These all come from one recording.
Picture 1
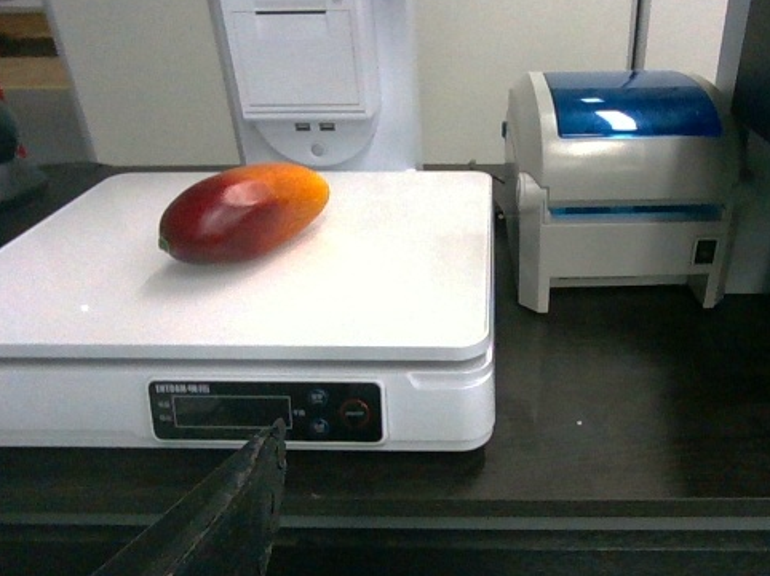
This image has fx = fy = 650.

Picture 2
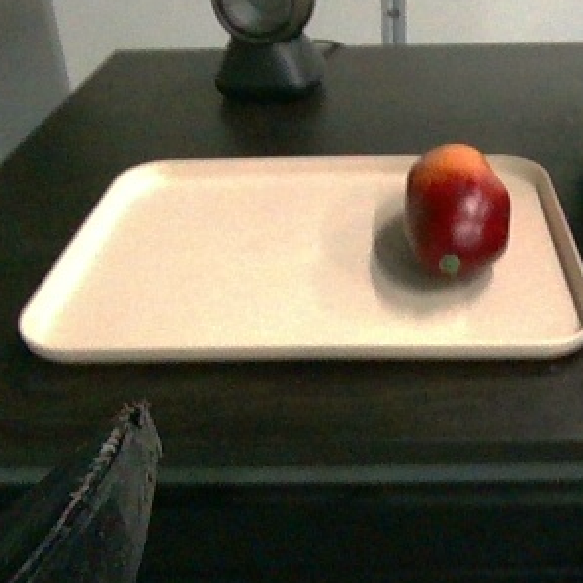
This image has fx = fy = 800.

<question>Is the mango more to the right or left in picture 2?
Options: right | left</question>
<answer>right</answer>
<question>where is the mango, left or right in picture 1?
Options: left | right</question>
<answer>left</answer>
